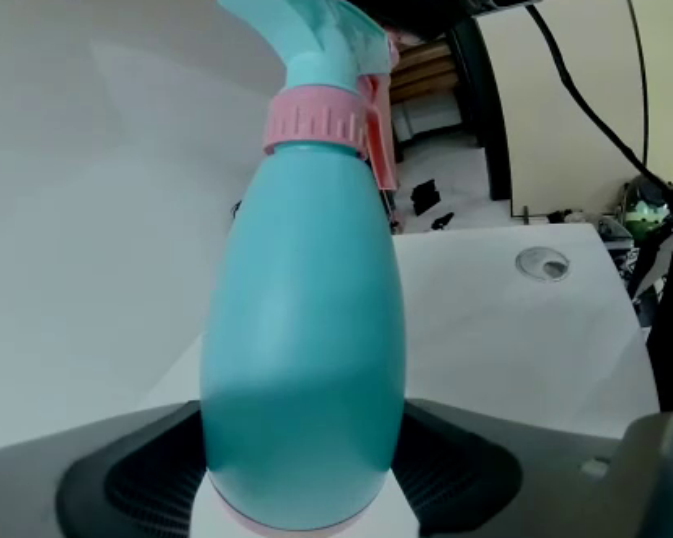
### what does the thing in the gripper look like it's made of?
smooth plastic

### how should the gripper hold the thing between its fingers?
firmly but gently, keeping it upright

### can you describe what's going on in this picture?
a gripper with dark, ribbed fingers is around a teal spray bottle with a pink collar and trigger. behind it there's a white table with a round fitting in its top, next to a pale wall. further back you can see a cluttered floor and some black cables.

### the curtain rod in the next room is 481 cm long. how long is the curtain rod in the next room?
the curtain rod is 481 cm long.

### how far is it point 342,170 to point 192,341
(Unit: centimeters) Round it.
~120 centimeters

